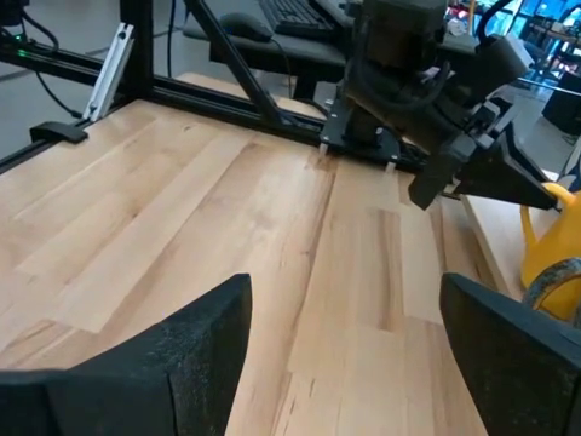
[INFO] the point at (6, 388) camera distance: 36mm
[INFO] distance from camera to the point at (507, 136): 333mm
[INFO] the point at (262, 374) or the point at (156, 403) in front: The point at (156, 403)
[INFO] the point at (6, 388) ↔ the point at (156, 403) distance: 23mm
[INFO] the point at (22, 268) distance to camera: 325mm
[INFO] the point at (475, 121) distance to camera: 310mm
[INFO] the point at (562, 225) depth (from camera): 298mm
